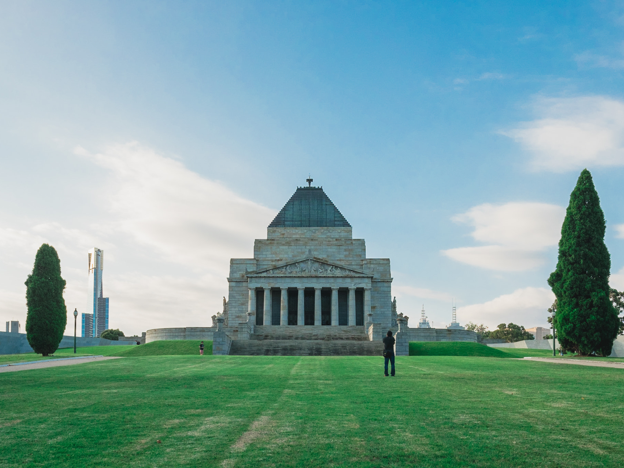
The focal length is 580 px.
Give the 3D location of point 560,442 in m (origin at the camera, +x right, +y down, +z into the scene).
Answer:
(3.86, 3.23, 8.96)

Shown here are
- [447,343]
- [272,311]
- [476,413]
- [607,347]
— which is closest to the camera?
[476,413]

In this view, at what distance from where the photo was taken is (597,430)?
9.84m

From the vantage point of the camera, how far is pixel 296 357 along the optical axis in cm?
3691

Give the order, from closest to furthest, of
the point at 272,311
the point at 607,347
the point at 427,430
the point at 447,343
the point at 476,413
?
the point at 427,430 < the point at 476,413 < the point at 607,347 < the point at 447,343 < the point at 272,311

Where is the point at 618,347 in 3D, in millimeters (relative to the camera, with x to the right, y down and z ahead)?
(30735, 11410, 57928)

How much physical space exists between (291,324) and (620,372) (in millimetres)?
54489

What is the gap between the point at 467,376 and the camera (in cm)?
2037

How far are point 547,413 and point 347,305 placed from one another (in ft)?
211

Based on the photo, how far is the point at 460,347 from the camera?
52212 millimetres

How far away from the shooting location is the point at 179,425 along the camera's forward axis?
10.3 m

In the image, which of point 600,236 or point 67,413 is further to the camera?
point 600,236

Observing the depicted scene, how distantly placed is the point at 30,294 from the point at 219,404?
39.7 m

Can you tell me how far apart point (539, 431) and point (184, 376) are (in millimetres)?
13788

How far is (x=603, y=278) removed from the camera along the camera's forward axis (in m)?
45.0

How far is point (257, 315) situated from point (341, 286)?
12.2m

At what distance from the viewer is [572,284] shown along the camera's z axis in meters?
44.9

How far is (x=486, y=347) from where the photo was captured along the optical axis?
5600cm

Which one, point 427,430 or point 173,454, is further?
point 427,430

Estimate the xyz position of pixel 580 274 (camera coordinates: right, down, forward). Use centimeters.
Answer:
(2093, 315, 4500)

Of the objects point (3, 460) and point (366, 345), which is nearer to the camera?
point (3, 460)

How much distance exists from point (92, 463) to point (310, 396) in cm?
738

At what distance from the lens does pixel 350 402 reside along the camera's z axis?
43.3 ft
